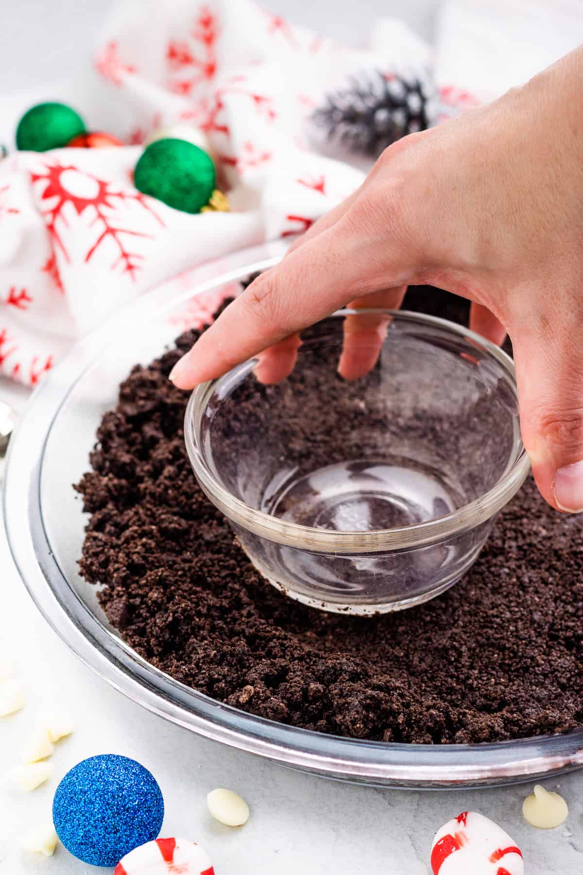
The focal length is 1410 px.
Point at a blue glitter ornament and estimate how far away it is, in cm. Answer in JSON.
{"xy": [107, 809], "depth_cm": 35.3}
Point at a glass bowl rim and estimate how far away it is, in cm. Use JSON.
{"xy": [360, 538], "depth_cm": 37.0}
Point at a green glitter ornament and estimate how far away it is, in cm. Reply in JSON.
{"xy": [176, 174], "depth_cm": 51.9}
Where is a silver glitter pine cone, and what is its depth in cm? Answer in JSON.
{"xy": [376, 112], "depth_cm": 57.2}
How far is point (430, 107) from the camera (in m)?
0.569
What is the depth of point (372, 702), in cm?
36.8
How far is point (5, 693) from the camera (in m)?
0.402
